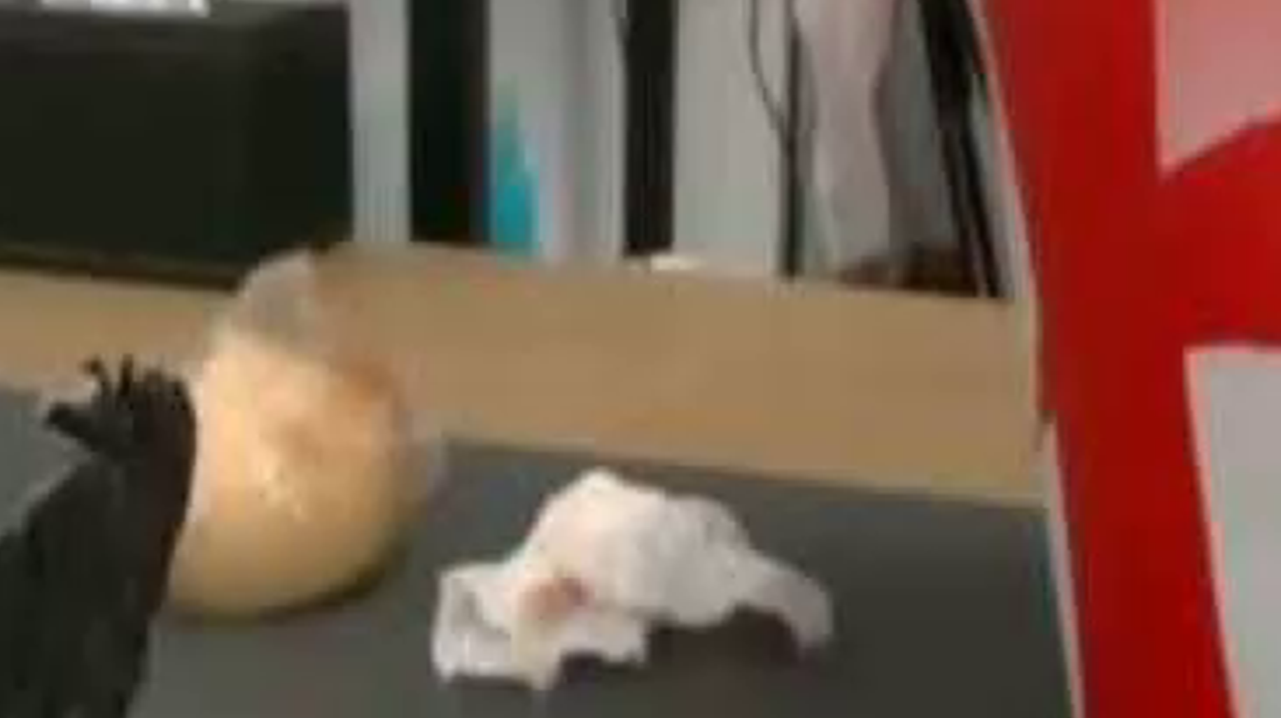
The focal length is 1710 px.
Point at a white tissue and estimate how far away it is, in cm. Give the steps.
Location: (617, 555)
Edges: (438, 599), (757, 550)
Size in the image = sqrt((757 - 438)^2 + (599 - 550)^2) = 323 px
Actual size: about 9.6 cm
Distance = focal length * actual size / size in the image = 1710 * 9.6 / 323 = 50.8 cm
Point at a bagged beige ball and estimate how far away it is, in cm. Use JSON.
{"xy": [313, 467], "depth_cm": 50.5}
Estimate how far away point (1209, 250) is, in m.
0.243
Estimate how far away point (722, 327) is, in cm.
83.1
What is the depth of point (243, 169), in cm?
84.4
